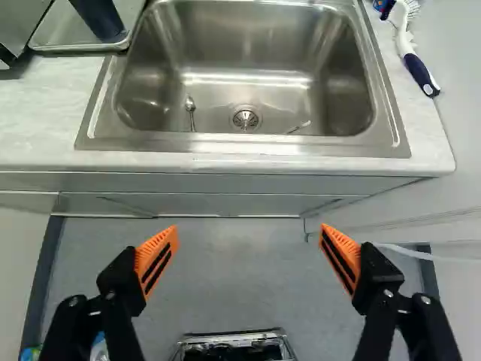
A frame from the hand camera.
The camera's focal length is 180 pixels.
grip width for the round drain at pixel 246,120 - 8.5 centimeters
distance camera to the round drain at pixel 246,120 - 60.4 centimeters
